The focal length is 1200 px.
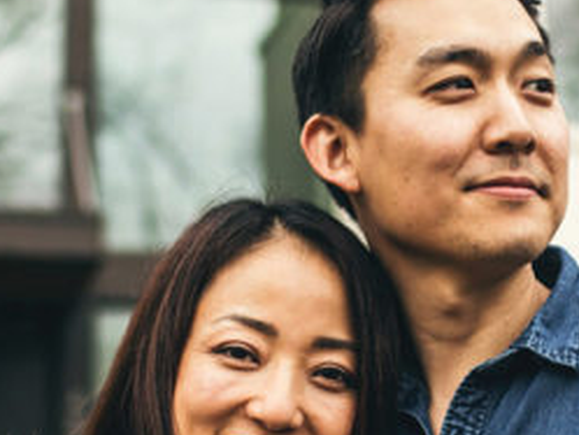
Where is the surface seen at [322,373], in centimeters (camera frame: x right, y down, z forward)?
(6, 28, 214)

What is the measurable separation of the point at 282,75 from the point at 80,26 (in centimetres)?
168

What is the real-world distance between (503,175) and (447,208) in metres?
0.12

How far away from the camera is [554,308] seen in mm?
2133

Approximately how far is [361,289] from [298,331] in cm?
15

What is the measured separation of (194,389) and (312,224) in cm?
39

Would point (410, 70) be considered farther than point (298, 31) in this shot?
No

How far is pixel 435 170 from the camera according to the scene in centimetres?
215

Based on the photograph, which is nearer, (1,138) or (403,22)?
(403,22)

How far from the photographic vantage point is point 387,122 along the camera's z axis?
225 centimetres

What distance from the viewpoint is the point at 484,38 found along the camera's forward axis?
7.26ft

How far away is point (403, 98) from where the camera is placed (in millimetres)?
2244

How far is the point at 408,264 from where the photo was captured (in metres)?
2.29

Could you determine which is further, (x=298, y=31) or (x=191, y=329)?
(x=298, y=31)

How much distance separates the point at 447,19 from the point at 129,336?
841 mm

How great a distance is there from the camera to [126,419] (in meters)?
2.29

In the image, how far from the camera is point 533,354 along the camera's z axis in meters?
2.07

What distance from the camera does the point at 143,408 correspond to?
2206 mm

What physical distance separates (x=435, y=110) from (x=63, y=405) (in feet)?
26.6

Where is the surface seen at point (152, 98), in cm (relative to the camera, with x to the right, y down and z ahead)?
(-111, -97, 1019)

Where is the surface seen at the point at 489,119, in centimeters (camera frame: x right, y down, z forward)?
(36, -17, 214)
